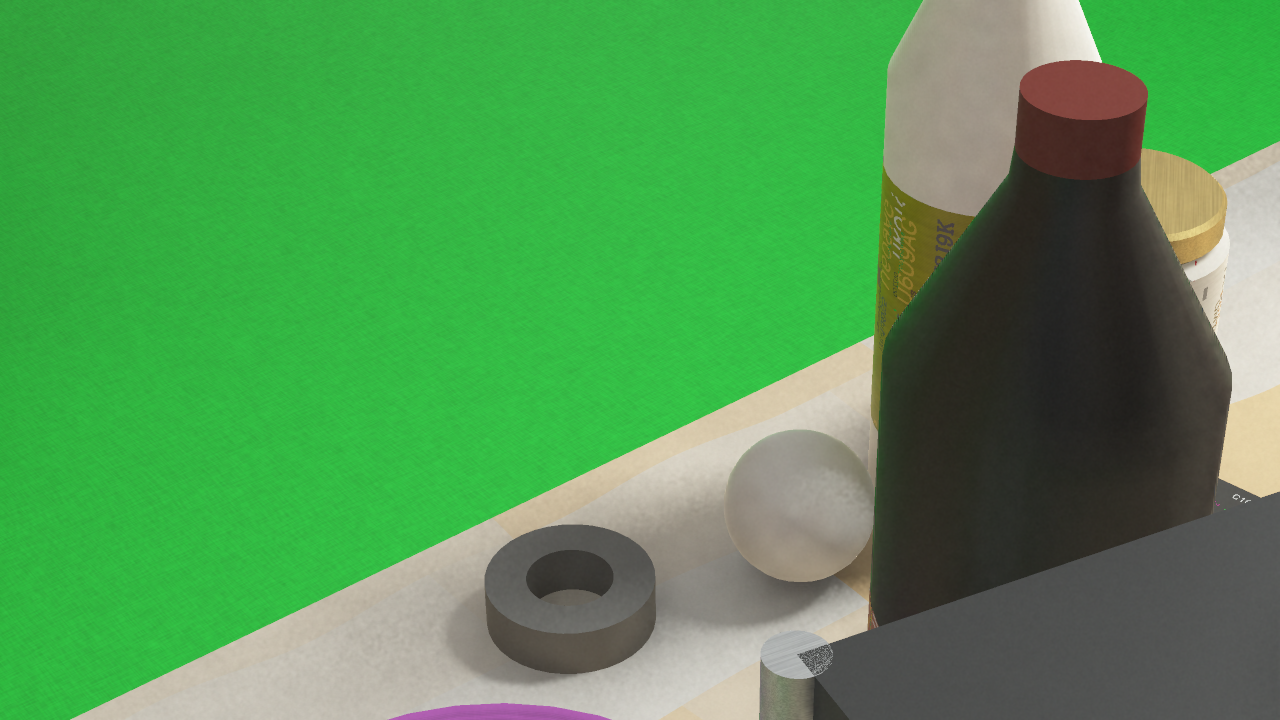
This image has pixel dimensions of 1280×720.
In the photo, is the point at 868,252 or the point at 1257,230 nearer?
the point at 1257,230

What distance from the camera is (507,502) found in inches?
91.42

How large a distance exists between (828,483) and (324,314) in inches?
69.87

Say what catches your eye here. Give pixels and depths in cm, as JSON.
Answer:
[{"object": "bottle", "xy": [1046, 367], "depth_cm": 57.7}]

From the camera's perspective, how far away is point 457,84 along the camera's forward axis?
302.9 centimetres

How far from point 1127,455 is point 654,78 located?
8.157 feet

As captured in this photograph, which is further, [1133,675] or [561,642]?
[561,642]

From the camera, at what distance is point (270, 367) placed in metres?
2.517

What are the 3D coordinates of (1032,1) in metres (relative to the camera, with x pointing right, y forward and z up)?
(0.131, 0.805, 0.120)

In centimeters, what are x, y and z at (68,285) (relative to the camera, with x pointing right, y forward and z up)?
(-62.8, 265.3, 8.2)

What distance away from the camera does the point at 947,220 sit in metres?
0.839

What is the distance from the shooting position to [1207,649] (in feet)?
1.700

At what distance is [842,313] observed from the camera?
8.486 ft

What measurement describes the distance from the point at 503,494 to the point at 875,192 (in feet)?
2.279

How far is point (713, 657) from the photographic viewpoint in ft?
2.862

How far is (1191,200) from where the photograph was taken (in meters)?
0.918

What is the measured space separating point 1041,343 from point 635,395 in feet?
6.210

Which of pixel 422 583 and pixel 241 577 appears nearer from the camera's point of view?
pixel 422 583
